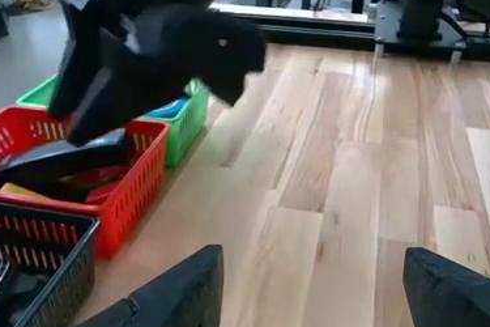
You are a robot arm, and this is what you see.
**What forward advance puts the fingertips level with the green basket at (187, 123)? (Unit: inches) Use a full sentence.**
Ignoring sideways offset, the green basket at (187, 123) is ahead of the fingertips along the tool axis by 11.5 in.

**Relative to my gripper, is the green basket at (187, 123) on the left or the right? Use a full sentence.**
To grasp the green basket at (187, 123), the jaws have to slide left.

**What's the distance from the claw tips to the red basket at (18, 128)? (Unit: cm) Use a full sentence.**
The distance from the fingertips to the red basket at (18, 128) is 36.0 cm.

